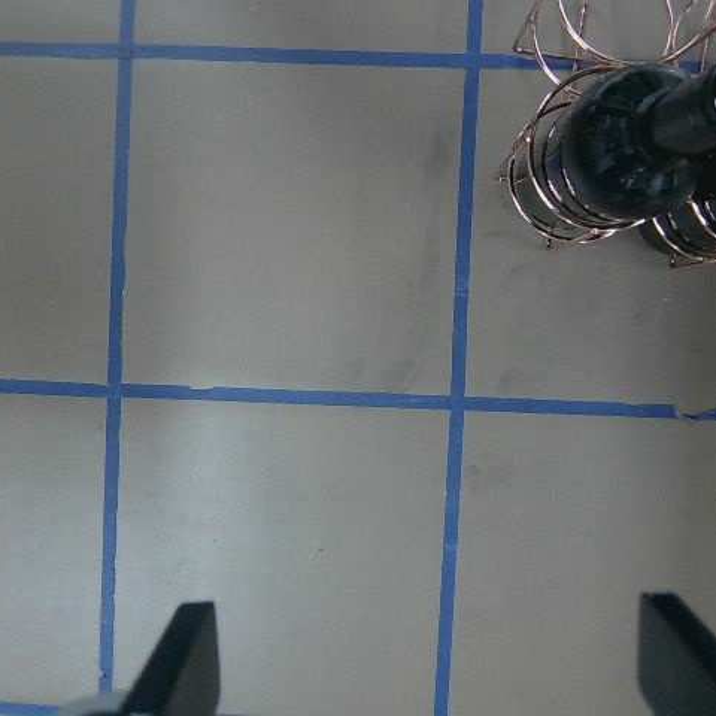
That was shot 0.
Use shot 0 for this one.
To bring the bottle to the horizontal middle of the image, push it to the left.
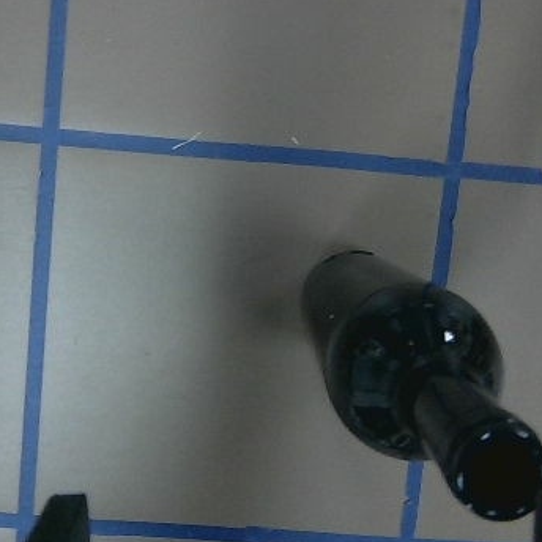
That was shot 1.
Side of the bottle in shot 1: right.
